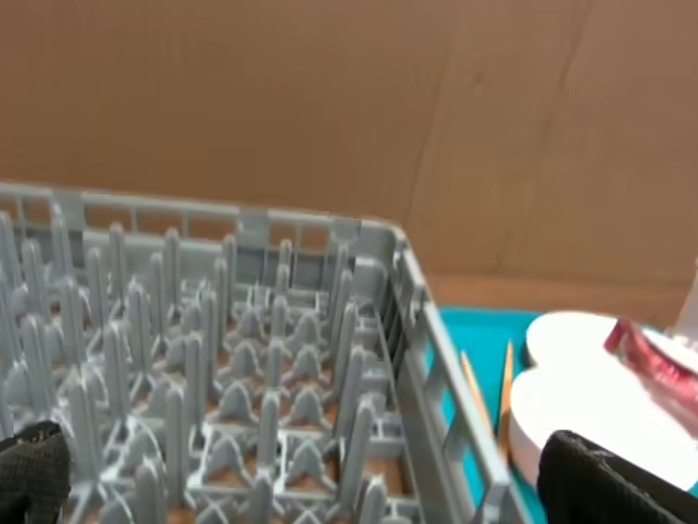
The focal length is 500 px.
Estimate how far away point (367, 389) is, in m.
0.419
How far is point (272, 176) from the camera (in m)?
0.594
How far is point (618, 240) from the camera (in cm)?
65.9
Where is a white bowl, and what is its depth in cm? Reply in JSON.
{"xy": [575, 401], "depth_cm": 37.4}
